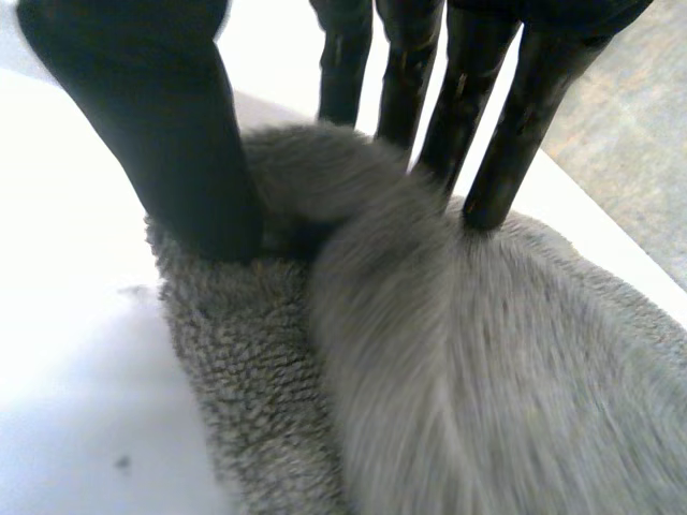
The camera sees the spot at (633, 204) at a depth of 65 centimetres.
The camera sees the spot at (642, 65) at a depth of 68 centimetres.
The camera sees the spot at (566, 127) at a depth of 77 centimetres.
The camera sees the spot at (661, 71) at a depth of 65 centimetres.
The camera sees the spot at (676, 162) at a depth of 61 centimetres.
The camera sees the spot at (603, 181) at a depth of 70 centimetres.
